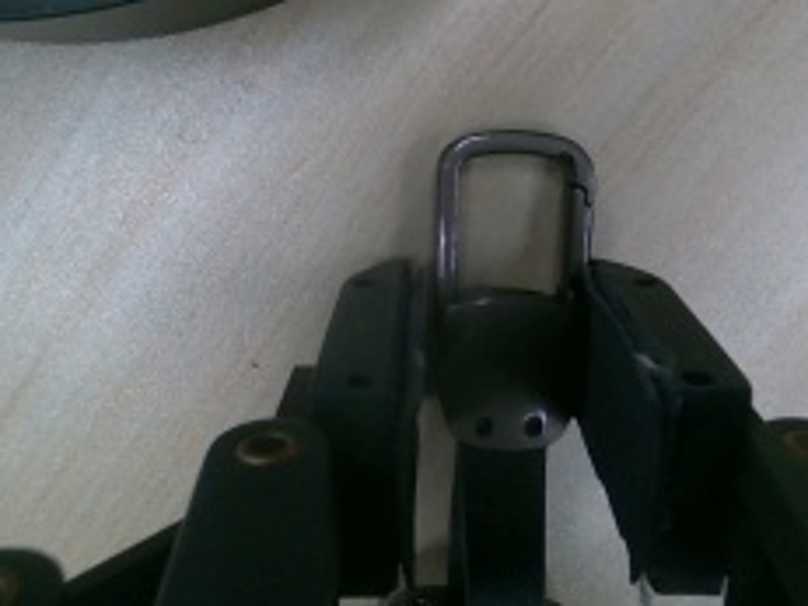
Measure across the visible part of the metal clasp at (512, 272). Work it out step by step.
Actual size ≈ 4.2 cm
Edge pixels: (506, 447), (517, 132)
Apparent size = √((517 − 506)² + (447 − 132)²) = 315 px
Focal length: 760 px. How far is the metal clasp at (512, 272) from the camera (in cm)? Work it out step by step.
Depth = focal length × actual size ÷ apparent size = 760 × 4.2 ÷ 315 = 10.1 cm
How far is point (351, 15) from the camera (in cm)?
10.0
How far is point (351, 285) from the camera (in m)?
0.097
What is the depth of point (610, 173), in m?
0.107
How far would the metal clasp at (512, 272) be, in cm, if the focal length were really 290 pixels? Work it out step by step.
Depth = focal length × actual size ÷ apparent size = 290 × 4.2 ÷ 315 = 3.9 cm
